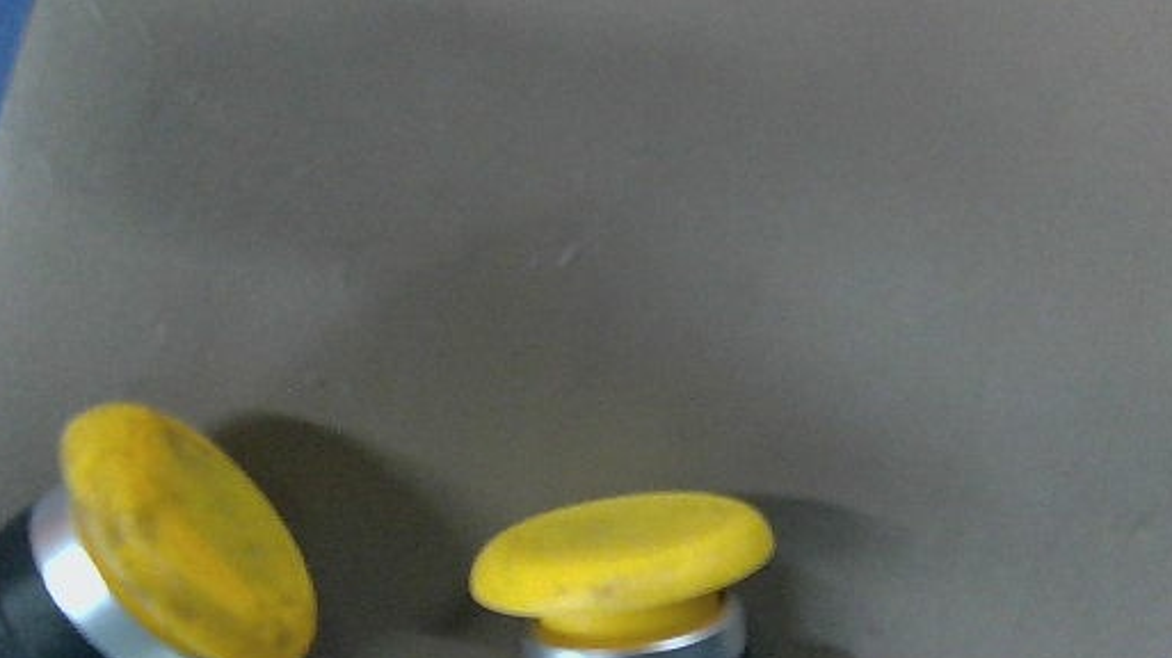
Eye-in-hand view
what is distance between the yellow button at (x=190, y=547) and the yellow-capped button at (x=622, y=570)
I get 48 mm.
